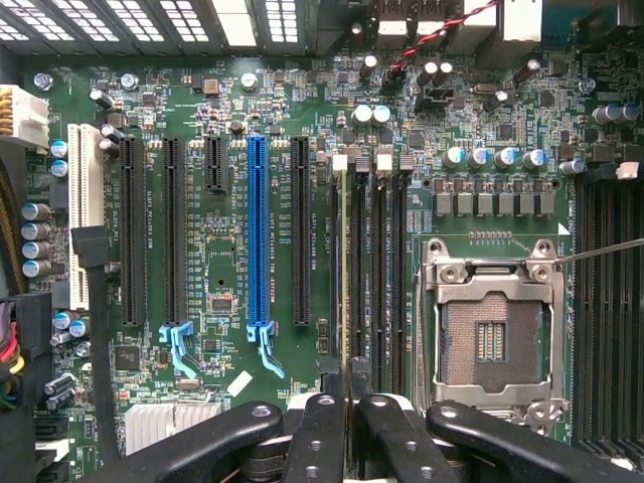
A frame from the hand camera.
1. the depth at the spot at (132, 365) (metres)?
0.196 m.
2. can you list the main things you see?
there's a circuit board with expansion slots, memory slots, a cpu socket, capacitors, a heatsink and some cables, plus the black gripper fingers.
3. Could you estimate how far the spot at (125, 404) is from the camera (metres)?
0.197 m.
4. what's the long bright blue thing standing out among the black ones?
an expansion card slot
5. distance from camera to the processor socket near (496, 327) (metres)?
0.198 m.
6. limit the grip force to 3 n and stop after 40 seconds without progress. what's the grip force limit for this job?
the grip force is limited to 3 n.
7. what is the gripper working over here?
a green computer motherboard
